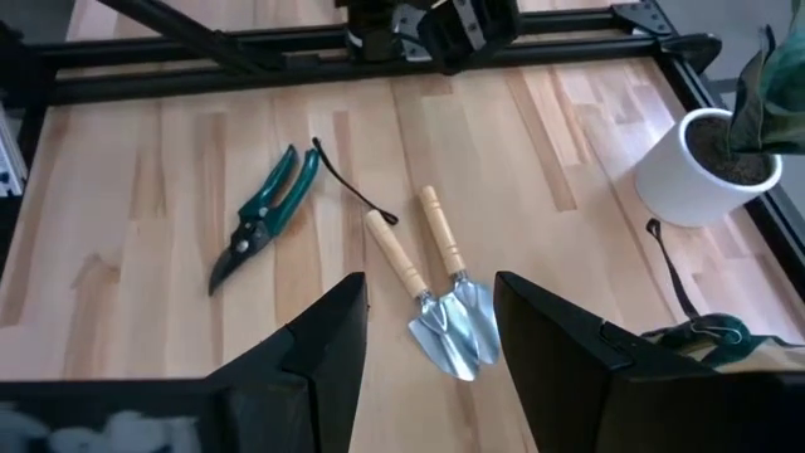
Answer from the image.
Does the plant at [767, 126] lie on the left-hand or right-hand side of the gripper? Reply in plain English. Horizontally, the plant at [767, 126] is offset from the gripper to the right.
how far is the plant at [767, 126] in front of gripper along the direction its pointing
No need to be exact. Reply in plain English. Along where the gripper points, the separation between its tips and the plant at [767, 126] is 0.22 meters.
